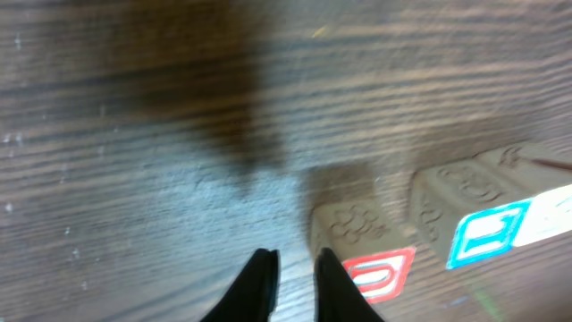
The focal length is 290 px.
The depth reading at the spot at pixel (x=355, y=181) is 12.2 centimetres.
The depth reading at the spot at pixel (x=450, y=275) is 18.0 centimetres.
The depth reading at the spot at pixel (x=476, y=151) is 12.9 centimetres.
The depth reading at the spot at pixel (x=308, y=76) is 9.4 centimetres.
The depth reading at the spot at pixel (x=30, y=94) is 7.8 centimetres.
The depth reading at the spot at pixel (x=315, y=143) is 10.8 centimetres.
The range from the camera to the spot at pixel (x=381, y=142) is 11.5 centimetres.
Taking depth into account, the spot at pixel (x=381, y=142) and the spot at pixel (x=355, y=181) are 1.9 centimetres apart.
